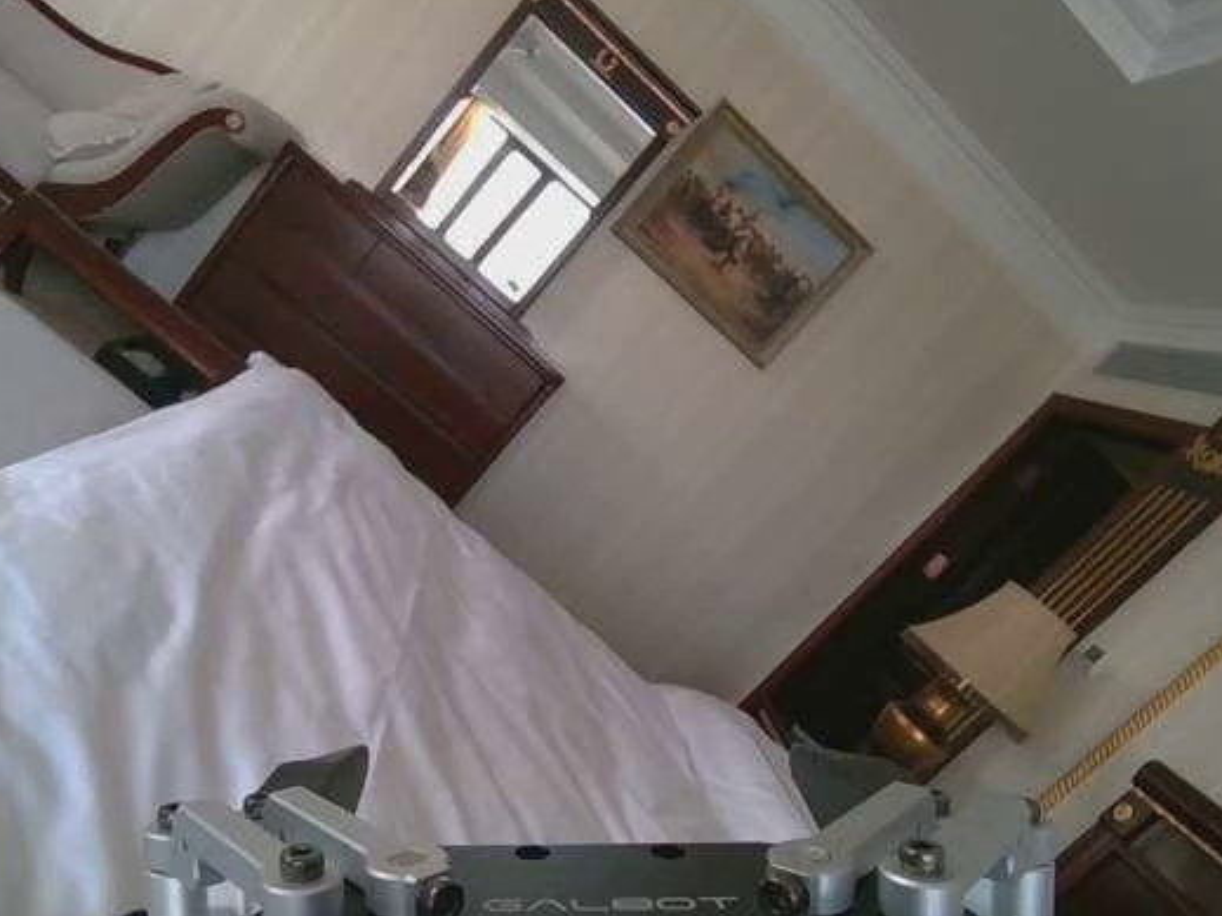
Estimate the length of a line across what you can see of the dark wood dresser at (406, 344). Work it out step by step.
Real span: about 114.1 cm
Edge pixels: (234, 221), (519, 426)
Apparent span = sqrt((519 - 234)^2 + (426 - 221)^2) = 351 px
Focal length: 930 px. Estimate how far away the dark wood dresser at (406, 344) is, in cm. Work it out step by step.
Distance from the camera = focal length * real span / apparent span = 930 * 114.1 / 351 = 302.3 cm
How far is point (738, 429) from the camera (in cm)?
370.8
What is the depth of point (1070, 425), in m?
3.54
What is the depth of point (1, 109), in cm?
268.2
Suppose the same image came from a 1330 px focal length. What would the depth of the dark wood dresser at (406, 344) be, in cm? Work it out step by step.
Distance from the camera = focal length * real span / apparent span = 1330 * 114.1 / 351 = 432.3 cm
